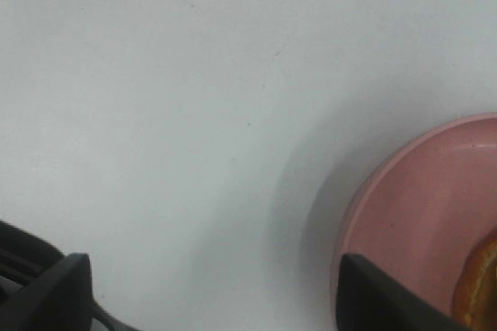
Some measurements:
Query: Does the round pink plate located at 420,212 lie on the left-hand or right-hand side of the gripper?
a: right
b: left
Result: a
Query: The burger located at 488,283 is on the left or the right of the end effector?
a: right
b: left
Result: a
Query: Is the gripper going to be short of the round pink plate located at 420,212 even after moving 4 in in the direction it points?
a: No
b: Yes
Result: b
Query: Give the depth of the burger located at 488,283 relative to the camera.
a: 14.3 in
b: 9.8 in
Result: b
